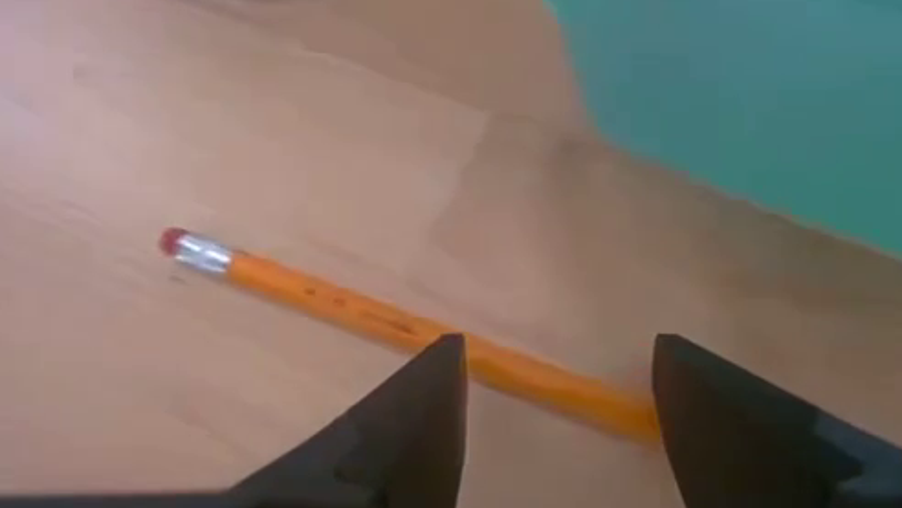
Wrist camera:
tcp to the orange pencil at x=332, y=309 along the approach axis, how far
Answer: I'd say 2.8 cm.
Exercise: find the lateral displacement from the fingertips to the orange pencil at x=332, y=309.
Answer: 5.3 cm left to line up with the orange pencil at x=332, y=309.
